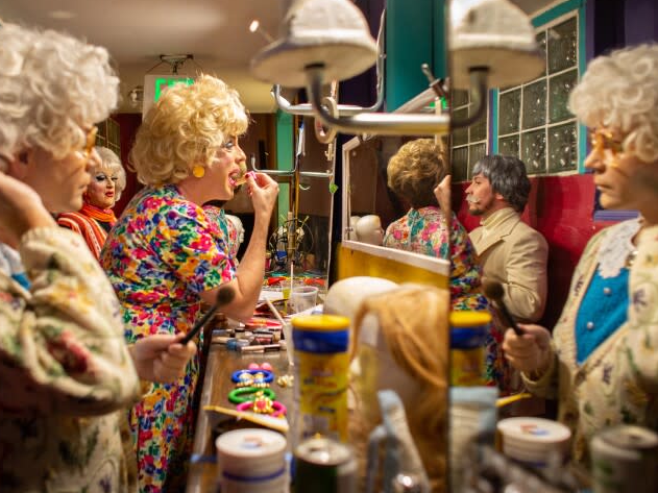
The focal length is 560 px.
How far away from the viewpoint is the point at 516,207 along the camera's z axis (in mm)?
801

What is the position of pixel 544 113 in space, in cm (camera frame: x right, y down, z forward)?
(26, -16, 69)

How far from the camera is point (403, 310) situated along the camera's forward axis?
0.67 metres

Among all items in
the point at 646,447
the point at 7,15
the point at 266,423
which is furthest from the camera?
the point at 7,15

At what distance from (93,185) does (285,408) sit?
2.25 meters

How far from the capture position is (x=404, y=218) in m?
1.25

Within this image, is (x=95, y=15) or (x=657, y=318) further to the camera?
(x=95, y=15)

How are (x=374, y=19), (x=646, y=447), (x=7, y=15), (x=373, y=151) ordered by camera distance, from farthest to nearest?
1. (x=7, y=15)
2. (x=374, y=19)
3. (x=373, y=151)
4. (x=646, y=447)

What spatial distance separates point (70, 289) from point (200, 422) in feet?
1.83

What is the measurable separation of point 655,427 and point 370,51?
515mm

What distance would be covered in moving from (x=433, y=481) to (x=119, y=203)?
8617mm

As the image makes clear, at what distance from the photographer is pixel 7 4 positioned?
424 centimetres

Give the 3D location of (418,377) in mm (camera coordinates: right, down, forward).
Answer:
(101, 149, 641)

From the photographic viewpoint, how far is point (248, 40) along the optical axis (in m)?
5.57

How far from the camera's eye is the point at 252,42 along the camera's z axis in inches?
219

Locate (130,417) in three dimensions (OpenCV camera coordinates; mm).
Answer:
(-551, 476, 1521)

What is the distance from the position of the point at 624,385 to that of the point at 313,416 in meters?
0.35

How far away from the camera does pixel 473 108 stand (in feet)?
2.09

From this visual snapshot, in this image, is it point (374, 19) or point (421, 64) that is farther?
point (374, 19)

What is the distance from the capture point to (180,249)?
154cm

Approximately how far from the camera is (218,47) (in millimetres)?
5769

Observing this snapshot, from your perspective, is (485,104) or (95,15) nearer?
(485,104)

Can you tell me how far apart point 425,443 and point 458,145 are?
16.7 inches
